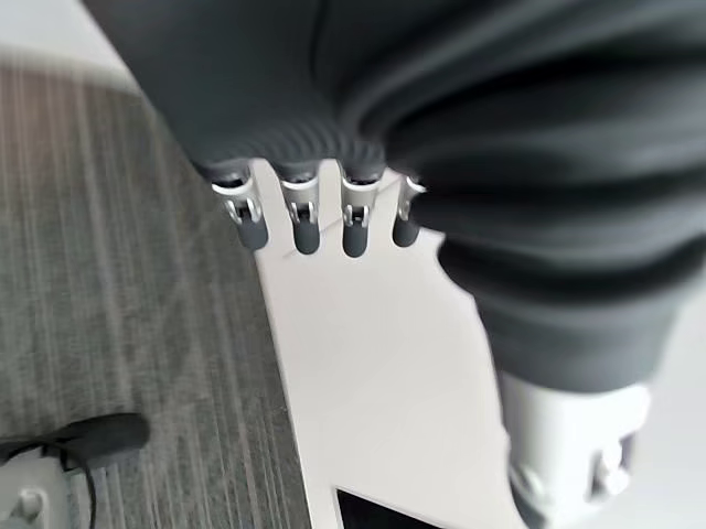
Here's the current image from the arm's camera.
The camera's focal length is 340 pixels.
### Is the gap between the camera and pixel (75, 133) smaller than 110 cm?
yes

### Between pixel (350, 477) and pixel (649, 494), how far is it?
46.3 cm

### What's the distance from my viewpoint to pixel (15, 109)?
51.2 cm

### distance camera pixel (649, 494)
27.7 cm

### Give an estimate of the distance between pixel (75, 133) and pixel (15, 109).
7.8 cm

